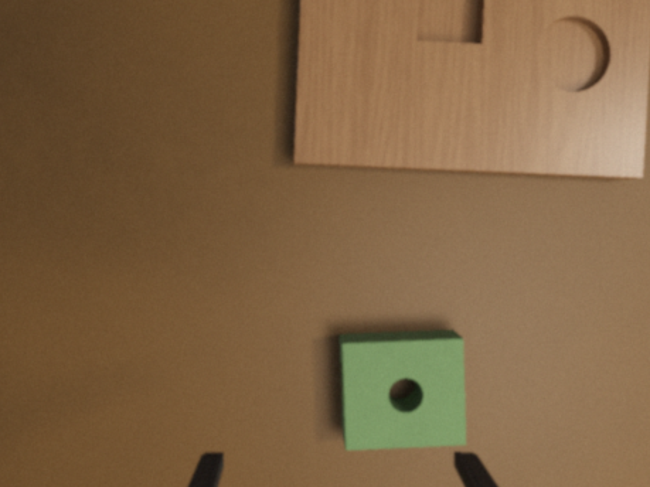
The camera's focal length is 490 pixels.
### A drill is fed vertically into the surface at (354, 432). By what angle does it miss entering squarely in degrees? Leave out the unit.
0

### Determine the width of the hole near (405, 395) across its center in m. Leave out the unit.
0.018

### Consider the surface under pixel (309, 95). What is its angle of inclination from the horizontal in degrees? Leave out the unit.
0

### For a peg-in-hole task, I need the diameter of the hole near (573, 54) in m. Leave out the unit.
0.040

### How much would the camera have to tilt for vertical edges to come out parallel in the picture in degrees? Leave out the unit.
84

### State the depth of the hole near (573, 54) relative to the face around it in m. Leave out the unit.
0.006

